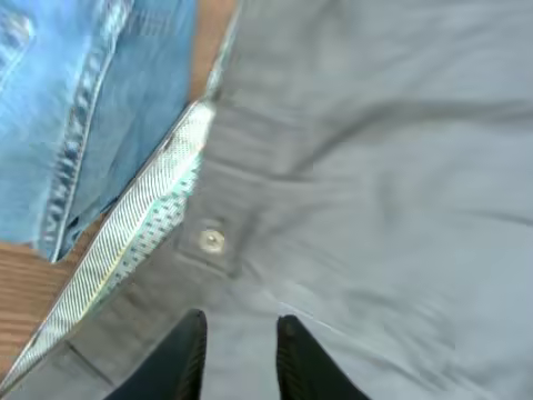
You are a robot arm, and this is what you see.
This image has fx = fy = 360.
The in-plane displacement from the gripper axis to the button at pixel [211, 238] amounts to 21 millimeters to the left and 55 millimeters down.
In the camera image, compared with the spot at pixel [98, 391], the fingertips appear higher.
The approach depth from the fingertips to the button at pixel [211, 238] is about 133 millimeters.
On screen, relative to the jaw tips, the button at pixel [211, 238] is higher.
